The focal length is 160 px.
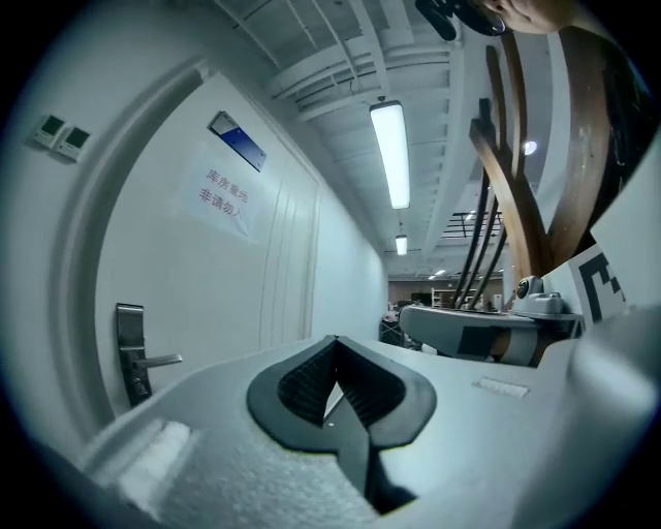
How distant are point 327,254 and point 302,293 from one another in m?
0.420

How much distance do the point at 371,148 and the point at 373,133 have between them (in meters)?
0.161

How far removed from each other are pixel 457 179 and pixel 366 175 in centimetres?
95.0

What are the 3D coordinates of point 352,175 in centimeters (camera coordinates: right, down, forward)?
(24.7, -98.6, 163.3)

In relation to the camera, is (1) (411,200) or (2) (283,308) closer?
(2) (283,308)

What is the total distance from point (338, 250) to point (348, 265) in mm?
281

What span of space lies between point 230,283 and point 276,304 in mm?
259

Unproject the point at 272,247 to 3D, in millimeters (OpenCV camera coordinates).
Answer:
(-263, -63, 670)

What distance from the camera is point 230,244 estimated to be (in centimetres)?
47.5

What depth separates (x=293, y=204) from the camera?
2.694 feet

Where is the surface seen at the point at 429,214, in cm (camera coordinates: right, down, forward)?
(155.4, -74.8, 217.6)

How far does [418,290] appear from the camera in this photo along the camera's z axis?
12.004ft

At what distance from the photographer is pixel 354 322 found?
68.48 inches

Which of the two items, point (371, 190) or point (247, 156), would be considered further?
point (371, 190)

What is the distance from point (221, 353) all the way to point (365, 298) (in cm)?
197.7

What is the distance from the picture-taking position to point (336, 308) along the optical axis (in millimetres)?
1297

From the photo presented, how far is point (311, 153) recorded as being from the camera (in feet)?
3.334

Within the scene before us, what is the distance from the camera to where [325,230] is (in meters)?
1.179

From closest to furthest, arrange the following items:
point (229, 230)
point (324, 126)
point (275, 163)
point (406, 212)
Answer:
point (229, 230) → point (275, 163) → point (324, 126) → point (406, 212)

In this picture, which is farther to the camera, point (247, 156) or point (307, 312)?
point (307, 312)

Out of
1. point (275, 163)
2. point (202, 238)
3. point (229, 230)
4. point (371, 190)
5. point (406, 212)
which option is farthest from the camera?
point (406, 212)

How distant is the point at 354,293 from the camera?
176.3 cm

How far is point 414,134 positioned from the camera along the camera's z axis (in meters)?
0.992
